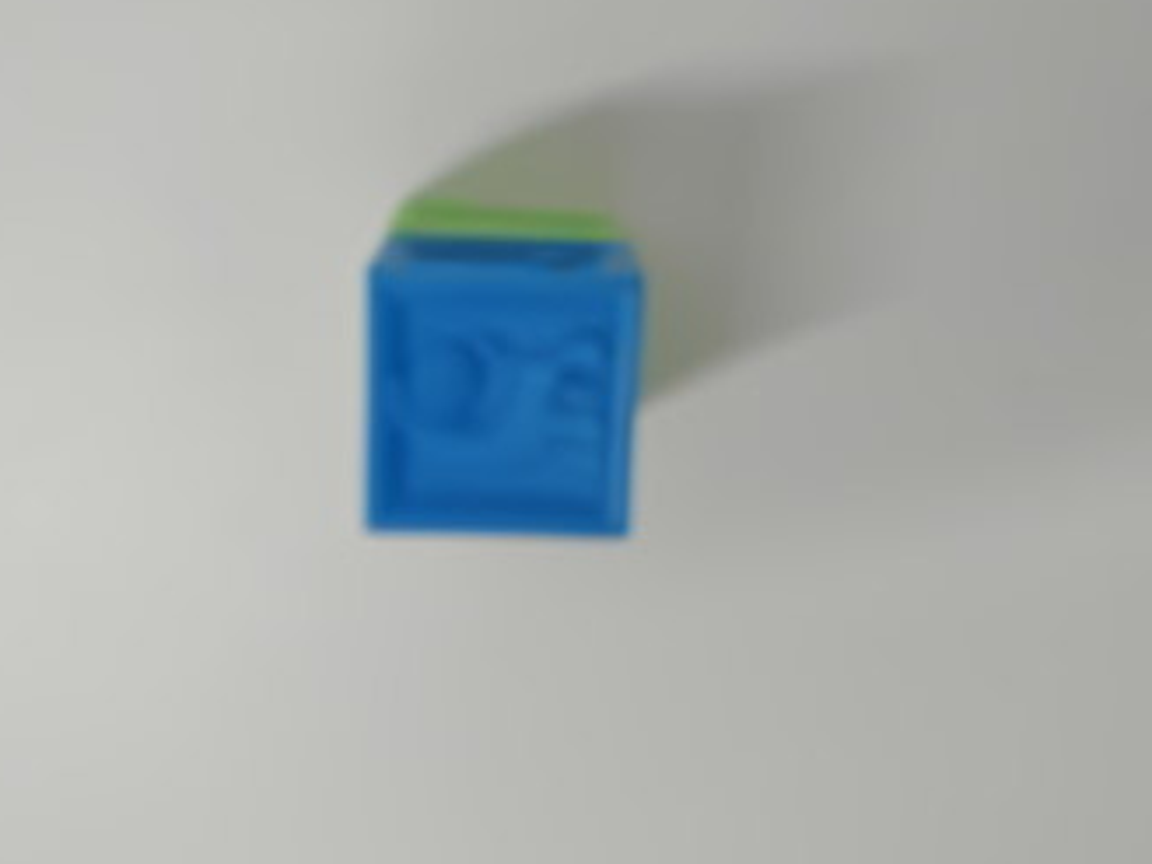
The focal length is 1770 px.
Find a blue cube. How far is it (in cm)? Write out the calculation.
Pixel: (505, 337)
Opposite edges: (373, 378), (639, 386)
Span in the image = sqrt((639 - 373)**2 + (386 - 378)**2) = 266 px
True span ~ 5.2 cm
Distance = focal length * true span / span in the image = 1770 * 5.2 / 266 = 34.6 cm
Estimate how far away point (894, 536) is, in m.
0.460
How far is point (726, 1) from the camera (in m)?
0.422
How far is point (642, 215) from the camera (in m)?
0.436
